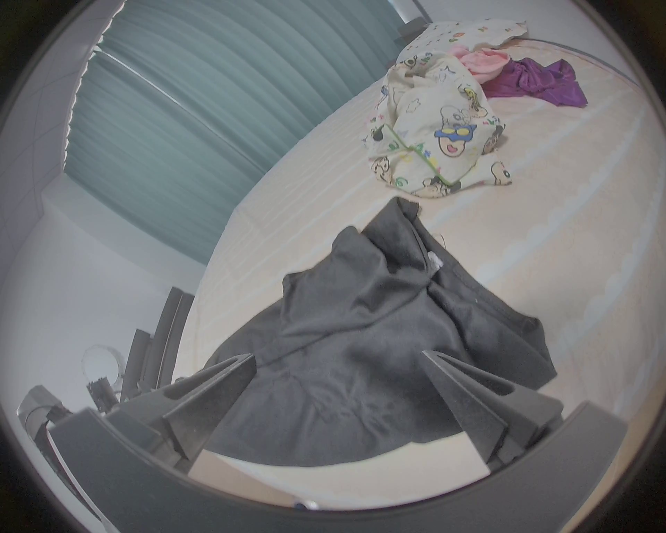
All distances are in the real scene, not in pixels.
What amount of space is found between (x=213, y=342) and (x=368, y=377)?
45.4 cm

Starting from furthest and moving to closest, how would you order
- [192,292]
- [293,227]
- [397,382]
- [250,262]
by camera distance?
[192,292]
[250,262]
[293,227]
[397,382]

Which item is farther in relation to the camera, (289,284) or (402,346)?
(289,284)

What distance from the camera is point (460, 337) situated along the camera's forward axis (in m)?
0.102

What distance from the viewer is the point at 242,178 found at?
1.479 meters

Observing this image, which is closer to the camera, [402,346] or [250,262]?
[402,346]

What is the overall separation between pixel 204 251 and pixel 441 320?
269.5cm

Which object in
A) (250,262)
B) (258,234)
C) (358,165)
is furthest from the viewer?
(258,234)

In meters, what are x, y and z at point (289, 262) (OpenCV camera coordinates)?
(-0.076, -0.007, 0.318)

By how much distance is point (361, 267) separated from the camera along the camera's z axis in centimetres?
19.3

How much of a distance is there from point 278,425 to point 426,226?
0.267 m

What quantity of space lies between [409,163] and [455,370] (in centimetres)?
20.3

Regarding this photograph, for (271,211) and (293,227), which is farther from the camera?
(271,211)

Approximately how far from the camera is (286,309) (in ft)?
0.788

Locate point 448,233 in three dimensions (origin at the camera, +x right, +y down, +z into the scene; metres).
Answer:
(0.113, -0.032, 0.156)

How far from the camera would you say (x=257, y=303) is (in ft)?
1.078

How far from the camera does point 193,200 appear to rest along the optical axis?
1551 mm

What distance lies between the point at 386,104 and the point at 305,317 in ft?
1.024

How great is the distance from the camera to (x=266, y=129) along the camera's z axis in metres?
1.187

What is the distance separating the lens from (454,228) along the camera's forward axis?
0.503 feet

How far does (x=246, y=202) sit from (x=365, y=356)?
122.1 cm

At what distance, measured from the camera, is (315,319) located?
0.204 metres

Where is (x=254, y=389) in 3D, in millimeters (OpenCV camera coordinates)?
(-106, 167, 204)
